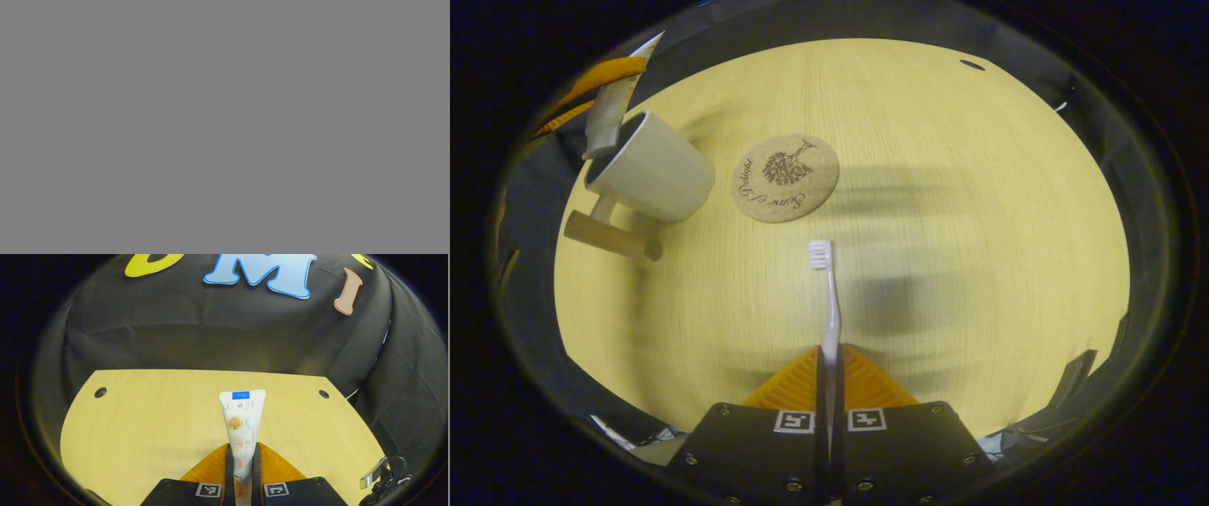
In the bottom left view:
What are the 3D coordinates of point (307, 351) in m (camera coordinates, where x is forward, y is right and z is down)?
(0.603, 0.422, -0.176)

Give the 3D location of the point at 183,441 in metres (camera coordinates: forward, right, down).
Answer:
(0.296, -0.103, 0.164)

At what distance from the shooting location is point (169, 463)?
0.776 ft

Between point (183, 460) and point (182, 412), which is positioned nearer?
point (183, 460)

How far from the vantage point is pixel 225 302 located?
49.1 centimetres

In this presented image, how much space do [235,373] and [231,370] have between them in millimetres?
20

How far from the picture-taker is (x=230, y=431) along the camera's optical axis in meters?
0.112

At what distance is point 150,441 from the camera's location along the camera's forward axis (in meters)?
0.277

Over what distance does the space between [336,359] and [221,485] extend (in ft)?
2.839

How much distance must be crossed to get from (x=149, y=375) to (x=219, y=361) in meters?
0.319

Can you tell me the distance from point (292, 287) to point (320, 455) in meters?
0.718

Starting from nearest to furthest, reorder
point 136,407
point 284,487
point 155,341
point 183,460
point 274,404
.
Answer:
point 284,487
point 183,460
point 136,407
point 274,404
point 155,341

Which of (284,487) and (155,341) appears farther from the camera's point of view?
(155,341)

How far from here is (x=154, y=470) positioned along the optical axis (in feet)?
0.698

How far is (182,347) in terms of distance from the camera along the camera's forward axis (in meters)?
0.578

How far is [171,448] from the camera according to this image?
0.892 ft

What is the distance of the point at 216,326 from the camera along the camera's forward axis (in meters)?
0.542

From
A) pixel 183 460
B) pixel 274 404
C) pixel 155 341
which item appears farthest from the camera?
pixel 155 341

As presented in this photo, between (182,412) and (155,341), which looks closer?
(182,412)

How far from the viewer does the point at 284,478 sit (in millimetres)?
67

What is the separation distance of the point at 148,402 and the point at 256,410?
0.389m

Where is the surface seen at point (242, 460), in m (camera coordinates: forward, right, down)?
(0.109, 0.015, 0.085)

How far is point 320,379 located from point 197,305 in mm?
782
